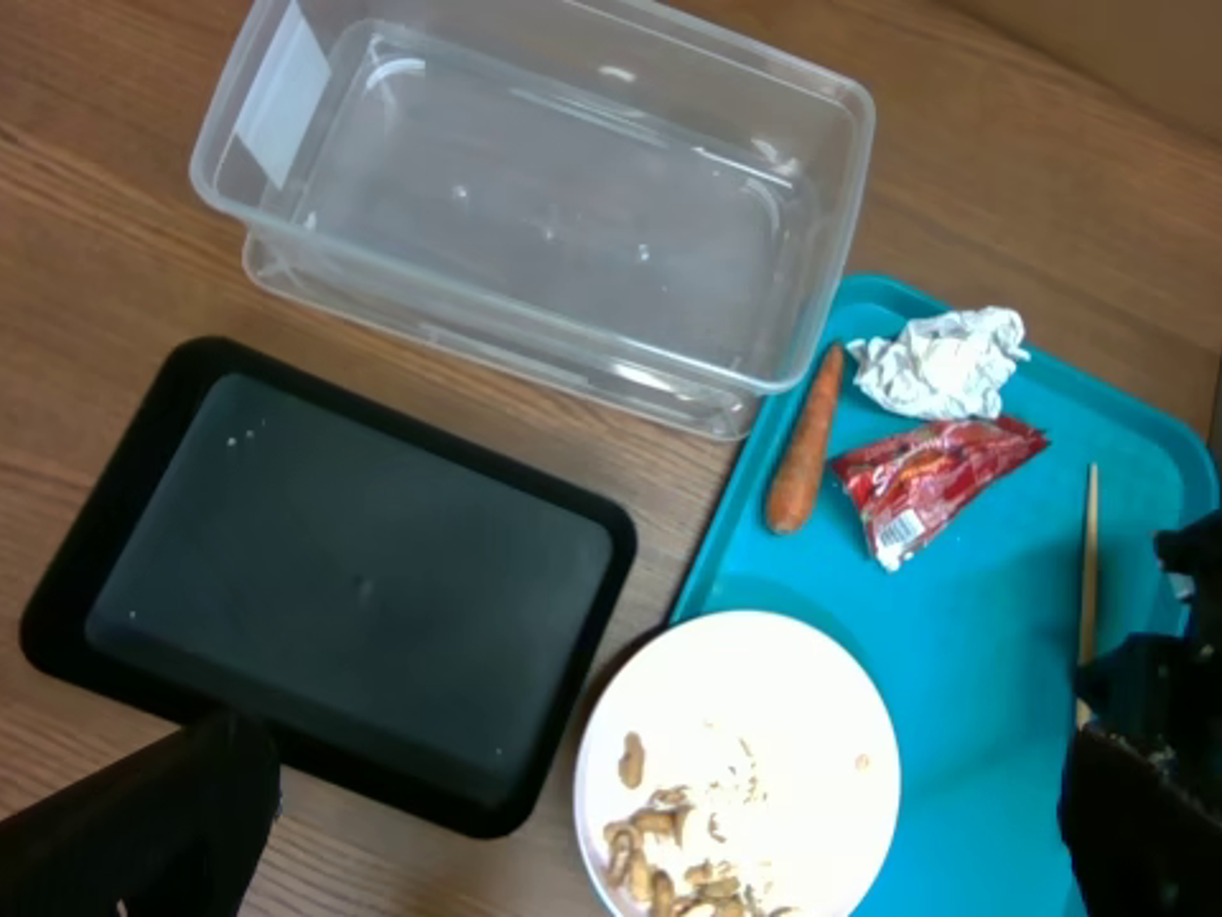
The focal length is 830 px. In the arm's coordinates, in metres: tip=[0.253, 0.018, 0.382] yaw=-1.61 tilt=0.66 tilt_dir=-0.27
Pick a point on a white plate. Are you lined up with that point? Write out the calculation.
White plate: at (747, 676)
Spot straight below the gripper: (548, 644)
Gap right in the image ≈ 0.112 m
Gap up in the image ≈ -0.017 m
Image right, in the arm's axes = (cos(yaw), sin(yaw)) = (cos(-1.61), sin(-1.61)) = (-0.039, -0.999)
Image up, in the arm's axes = (-sin(yaw), cos(yaw)) = (0.999, -0.039)
Move = gap right · image right + gap up · image up = 0.112 · (-0.039, -0.999) + (-0.017) · (0.999, -0.039) = (-0.021, -0.111) m
Goal = tip + move = (0.253, 0.018) + (-0.021, -0.111) = (0.232, -0.093) m
Length of the move = √((-0.021)² + (-0.111)²) = 0.113 m
Lined up (within 0.02 m)? 0.113 ≥ 0.02, so no
